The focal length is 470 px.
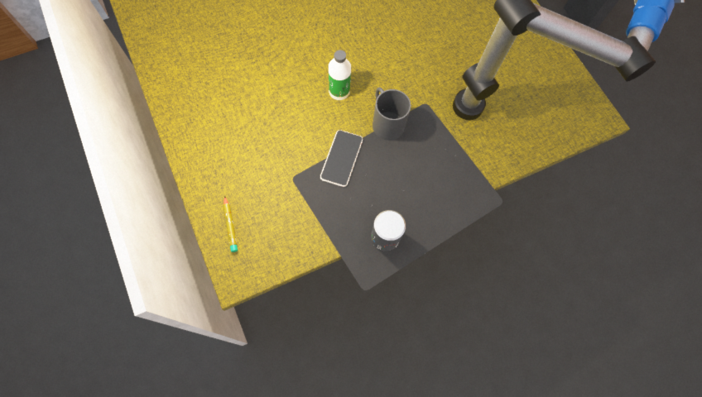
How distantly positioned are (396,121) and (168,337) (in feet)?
4.08

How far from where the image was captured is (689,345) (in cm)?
186.0

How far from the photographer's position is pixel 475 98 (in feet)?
4.01

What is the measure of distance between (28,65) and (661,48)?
303.8 centimetres

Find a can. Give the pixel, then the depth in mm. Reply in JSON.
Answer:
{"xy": [387, 230], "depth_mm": 1098}

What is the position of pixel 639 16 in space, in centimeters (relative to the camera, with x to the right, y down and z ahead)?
(64.1, -40.6, 105.4)

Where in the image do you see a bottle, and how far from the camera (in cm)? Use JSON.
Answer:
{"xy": [339, 76], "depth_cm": 123.3}

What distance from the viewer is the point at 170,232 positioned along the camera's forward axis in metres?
1.29

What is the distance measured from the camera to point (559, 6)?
241.9cm

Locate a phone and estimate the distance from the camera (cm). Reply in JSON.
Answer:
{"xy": [341, 158], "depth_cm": 126.9}

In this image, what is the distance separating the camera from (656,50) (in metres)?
2.34

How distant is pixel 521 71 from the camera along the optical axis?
139.4cm

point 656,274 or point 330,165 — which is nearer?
point 330,165

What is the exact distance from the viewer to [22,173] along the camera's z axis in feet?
6.60

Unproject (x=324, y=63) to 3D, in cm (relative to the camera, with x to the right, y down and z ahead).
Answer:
(-7.8, -39.4, 138.1)

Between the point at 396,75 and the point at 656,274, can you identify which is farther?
the point at 656,274

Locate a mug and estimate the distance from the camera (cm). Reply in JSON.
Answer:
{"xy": [391, 109], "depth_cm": 131.4}

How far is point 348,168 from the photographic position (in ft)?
4.13

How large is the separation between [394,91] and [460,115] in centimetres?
21.7

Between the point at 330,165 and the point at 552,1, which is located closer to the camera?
the point at 330,165

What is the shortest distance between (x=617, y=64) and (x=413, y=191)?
1.790ft
